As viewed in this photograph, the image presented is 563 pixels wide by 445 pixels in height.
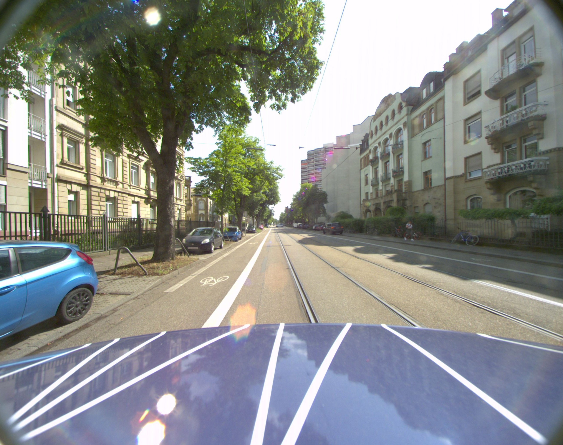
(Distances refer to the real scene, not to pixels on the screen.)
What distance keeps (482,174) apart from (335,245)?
14.4 meters

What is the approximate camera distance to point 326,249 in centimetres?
1194

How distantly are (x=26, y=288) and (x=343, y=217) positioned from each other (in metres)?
37.4

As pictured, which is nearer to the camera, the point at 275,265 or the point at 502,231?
the point at 275,265

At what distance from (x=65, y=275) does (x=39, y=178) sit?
14.8 m

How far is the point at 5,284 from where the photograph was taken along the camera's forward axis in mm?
2617

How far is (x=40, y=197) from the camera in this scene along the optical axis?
12.5 metres

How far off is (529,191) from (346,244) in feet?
41.2

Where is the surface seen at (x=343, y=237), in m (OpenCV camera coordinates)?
(7.11, 1.45, 23.09)

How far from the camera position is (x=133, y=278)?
6029mm

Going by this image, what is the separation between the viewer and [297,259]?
9.26m

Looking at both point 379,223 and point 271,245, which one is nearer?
point 271,245

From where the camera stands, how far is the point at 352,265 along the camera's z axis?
25.1 feet

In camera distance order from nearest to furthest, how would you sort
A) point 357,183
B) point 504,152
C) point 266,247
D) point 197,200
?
1. point 266,247
2. point 504,152
3. point 197,200
4. point 357,183

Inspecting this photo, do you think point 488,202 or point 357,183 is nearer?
point 488,202

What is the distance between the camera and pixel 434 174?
21.6m

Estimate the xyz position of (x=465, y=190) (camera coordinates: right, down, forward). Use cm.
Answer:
(1691, -321, 1828)

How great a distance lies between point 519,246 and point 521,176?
22.7 feet

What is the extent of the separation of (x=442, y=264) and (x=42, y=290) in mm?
11030

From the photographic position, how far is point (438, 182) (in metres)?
21.0

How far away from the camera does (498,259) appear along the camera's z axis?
8.51 m

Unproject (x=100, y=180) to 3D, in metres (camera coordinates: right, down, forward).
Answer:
(-14.99, -3.63, 16.24)

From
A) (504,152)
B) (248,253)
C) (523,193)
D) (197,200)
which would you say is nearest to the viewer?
(248,253)
